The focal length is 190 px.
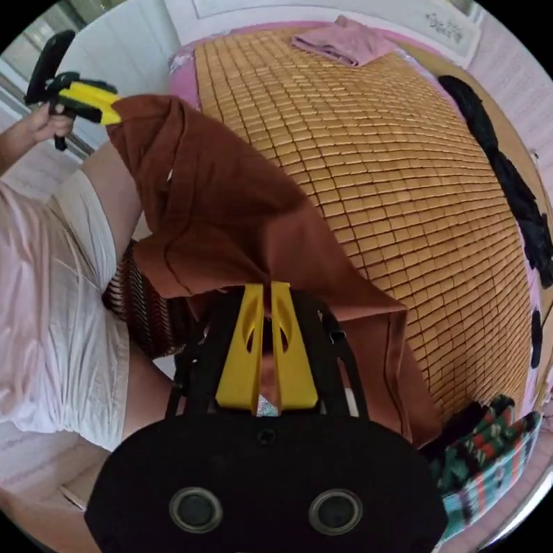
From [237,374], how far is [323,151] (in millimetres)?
333

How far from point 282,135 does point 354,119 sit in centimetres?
14.8

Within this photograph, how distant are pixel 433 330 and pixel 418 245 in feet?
0.471

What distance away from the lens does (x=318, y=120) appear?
11.06 inches

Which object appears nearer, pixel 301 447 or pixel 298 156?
pixel 301 447

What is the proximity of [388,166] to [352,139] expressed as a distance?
78 millimetres

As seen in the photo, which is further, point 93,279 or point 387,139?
point 387,139

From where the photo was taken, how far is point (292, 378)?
2.52 inches

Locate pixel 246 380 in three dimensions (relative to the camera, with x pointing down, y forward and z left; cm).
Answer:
(3.7, 6.3, 1.0)

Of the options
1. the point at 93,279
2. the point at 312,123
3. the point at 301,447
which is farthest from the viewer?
the point at 312,123

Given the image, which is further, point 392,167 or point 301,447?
point 392,167

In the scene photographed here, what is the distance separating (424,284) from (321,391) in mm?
307

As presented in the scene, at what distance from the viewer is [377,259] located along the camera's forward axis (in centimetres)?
26.6

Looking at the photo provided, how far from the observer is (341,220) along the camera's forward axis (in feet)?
0.884

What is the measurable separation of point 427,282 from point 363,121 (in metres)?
0.315

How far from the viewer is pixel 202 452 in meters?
0.036

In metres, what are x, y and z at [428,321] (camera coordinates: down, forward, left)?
(0.070, 0.258, -0.250)

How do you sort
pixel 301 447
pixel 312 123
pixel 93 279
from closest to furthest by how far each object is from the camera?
pixel 301 447 → pixel 93 279 → pixel 312 123

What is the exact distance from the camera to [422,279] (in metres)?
0.266

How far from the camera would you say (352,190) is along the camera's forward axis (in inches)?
10.73

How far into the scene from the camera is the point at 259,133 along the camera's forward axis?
280 millimetres

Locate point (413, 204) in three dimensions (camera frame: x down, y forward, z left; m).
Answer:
(-0.124, 0.275, -0.236)

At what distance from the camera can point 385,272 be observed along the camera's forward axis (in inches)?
10.41
